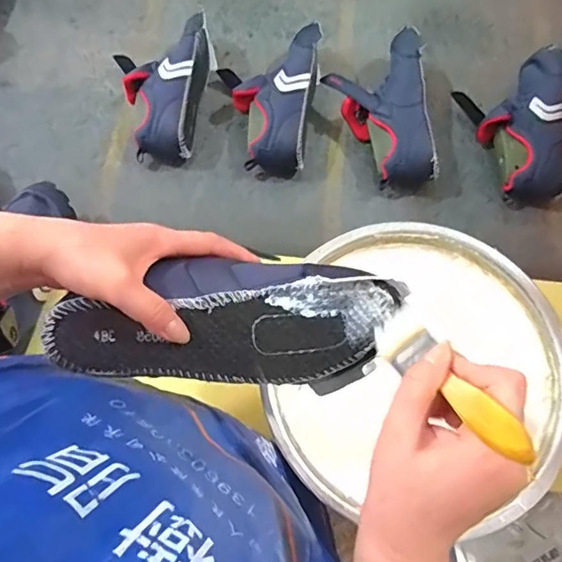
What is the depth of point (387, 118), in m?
0.716
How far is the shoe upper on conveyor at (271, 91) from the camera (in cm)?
76.3
